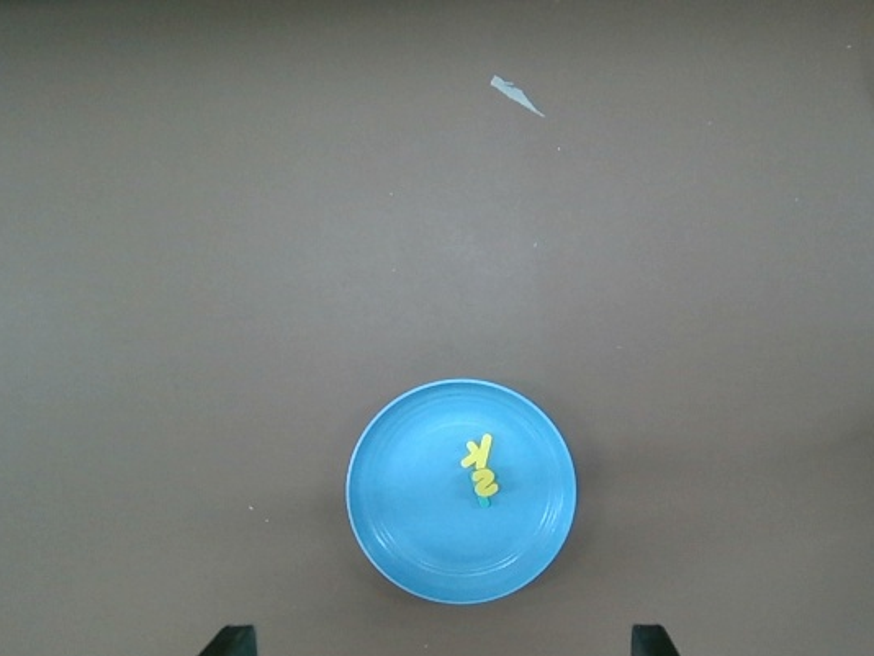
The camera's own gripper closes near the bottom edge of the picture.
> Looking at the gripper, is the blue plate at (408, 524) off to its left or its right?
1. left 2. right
1
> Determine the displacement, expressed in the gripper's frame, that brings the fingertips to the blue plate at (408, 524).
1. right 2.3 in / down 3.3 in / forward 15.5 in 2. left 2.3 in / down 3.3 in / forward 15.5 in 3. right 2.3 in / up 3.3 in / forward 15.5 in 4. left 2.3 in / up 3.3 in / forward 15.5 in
2
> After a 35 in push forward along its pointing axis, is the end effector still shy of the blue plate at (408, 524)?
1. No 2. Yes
1
